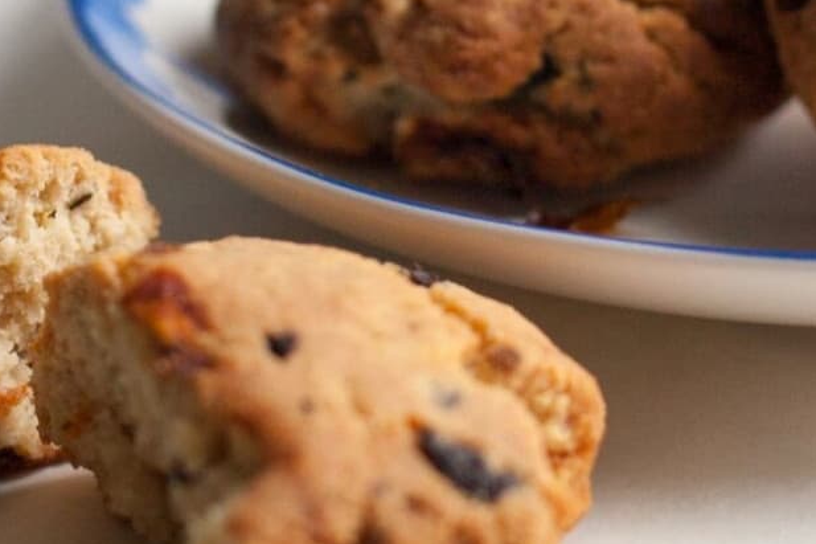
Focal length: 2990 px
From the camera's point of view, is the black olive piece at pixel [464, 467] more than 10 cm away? yes
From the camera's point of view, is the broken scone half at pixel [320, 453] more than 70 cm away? no
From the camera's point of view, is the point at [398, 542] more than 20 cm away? yes
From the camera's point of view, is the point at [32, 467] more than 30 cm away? yes
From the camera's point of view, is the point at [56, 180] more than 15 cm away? yes
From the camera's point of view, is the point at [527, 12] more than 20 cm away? yes
